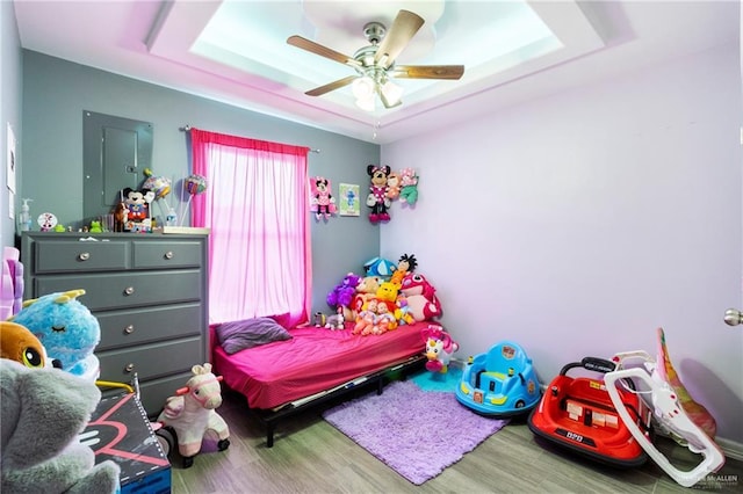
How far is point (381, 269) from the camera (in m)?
4.039
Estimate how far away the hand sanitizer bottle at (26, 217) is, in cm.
197.5
